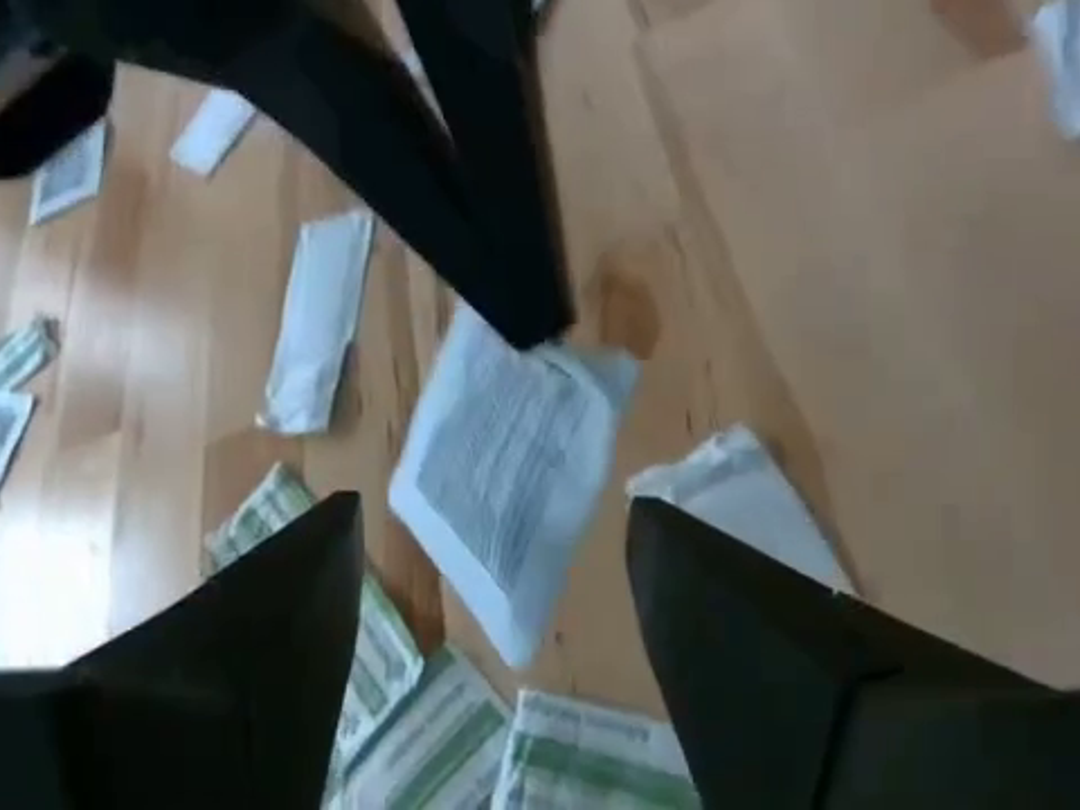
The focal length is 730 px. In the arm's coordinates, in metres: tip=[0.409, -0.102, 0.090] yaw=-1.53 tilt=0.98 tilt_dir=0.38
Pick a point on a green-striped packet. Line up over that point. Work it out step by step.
Green-striped packet: at (588, 757)
Spot straight below the gripper: (509, 538)
Offset right in the picture ≈ -0.015 m (measured parallel to the ground, though from here the point appears right of the landing spot)
Offset up in the picture ≈ -0.022 m
Picture right, in the arm's axes = (cos(yaw), sin(yaw)) = (cos(-1.53), sin(-1.53)) = (0.041, -0.999)
Picture up, in the arm's axes = (-sin(yaw), cos(yaw)) = (0.999, 0.041)
Move = offset right × picture right + offset up × picture up = -0.015 × (0.041, -0.999) + (-0.022) × (0.999, 0.041) = (-0.023, 0.014) m
New position = tip + move = (0.409, -0.102) + (-0.023, 0.014) = (0.386, -0.088) m
Distance to move = √((-0.023)² + 0.014²) = 0.027 m
Lined up before moving (within 0.02 m)? 0.027 ≥ 0.02, so no
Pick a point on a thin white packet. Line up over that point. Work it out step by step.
Thin white packet: at (498, 480)
Spot straight below the gripper: (509, 538)
Offset right in the picture ≈ -0.001 m
Offset up in the picture ≈ 0.008 m
Picture right, in the arm's axes = (cos(yaw), sin(yaw)) = (cos(-1.53), sin(-1.53)) = (0.041, -0.999)
Picture up, in the arm's axes = (-sin(yaw), cos(yaw)) = (0.999, 0.041)
Move = offset right × picture right + offset up × picture up = -0.001 × (0.041, -0.999) + 0.008 × (0.999, 0.041) = (0.008, 0.001) m
New position = tip + move = (0.409, -0.102) + (0.008, 0.001) = (0.417, -0.101) m
Distance to move = √(0.008² + 0.001²) = 0.008 m
Lined up before moving (within 0.02 m)? 0.008 < 0.02, so yes
